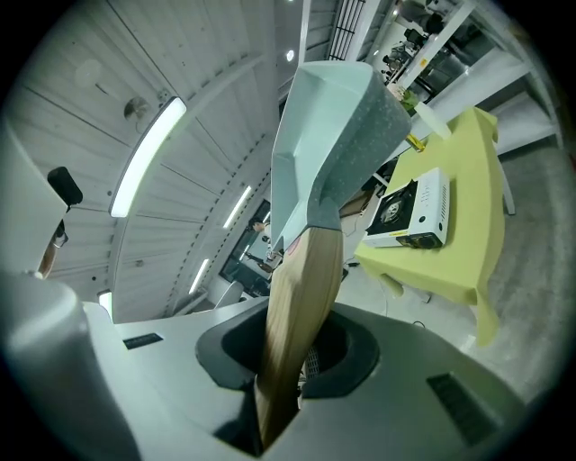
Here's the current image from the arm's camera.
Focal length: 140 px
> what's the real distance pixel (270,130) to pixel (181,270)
About 4.08 metres
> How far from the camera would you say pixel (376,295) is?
About 1.22 metres
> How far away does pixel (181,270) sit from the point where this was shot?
About 2.83 metres
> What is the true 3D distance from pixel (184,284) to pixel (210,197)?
About 2.46 metres
